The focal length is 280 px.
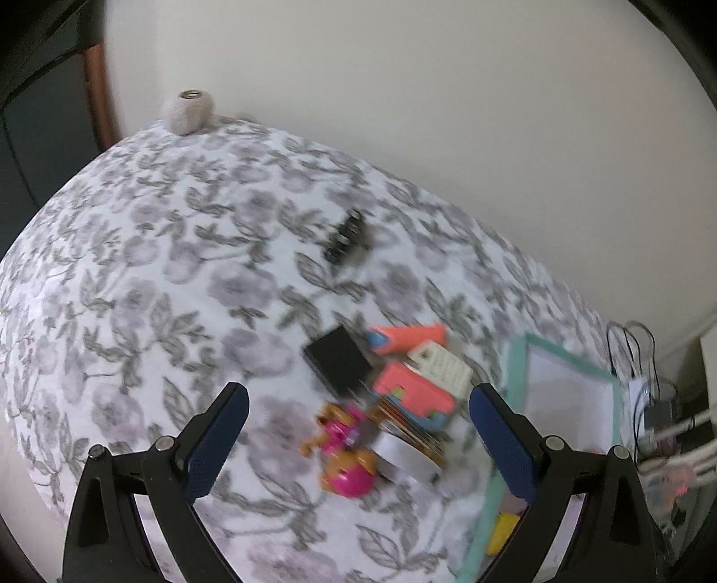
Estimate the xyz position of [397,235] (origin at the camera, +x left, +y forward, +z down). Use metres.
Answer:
(-0.050, 0.335, -0.091)

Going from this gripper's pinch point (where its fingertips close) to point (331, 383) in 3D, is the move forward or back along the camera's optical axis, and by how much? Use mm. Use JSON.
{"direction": "forward", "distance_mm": 80}

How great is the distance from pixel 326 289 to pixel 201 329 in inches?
5.21

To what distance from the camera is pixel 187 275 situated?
10.09 inches

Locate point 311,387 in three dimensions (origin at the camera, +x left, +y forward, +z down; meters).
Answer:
(0.039, 0.229, 0.068)

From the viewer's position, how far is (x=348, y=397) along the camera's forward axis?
23.1 cm

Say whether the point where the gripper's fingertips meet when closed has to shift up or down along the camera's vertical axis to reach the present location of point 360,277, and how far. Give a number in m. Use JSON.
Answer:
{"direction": "up", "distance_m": 0.068}

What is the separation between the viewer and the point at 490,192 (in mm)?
369

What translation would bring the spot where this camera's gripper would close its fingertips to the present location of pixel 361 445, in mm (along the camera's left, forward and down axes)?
(-4, 59, 68)

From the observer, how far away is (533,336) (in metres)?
0.27

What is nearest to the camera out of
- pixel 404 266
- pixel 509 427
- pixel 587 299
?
pixel 509 427

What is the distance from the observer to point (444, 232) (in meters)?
0.36

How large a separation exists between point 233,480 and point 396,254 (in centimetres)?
28.8

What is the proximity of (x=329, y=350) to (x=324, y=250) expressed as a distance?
0.430 ft

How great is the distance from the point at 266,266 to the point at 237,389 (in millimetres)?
203

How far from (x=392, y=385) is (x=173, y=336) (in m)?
0.21

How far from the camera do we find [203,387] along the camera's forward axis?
0.21m

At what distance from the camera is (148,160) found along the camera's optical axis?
342 mm

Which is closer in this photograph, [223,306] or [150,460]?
[150,460]

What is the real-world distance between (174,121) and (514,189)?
619 millimetres

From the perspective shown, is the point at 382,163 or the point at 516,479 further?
the point at 382,163

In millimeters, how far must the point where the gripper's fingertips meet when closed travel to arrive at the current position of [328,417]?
94

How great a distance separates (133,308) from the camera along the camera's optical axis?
0.734 ft

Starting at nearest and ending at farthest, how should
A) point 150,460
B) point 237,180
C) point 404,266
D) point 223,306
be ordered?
point 150,460, point 223,306, point 404,266, point 237,180

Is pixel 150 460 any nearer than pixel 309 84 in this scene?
Yes

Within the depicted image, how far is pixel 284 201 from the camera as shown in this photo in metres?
0.33

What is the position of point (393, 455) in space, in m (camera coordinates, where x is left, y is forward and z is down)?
(-0.026, 0.178, 0.106)
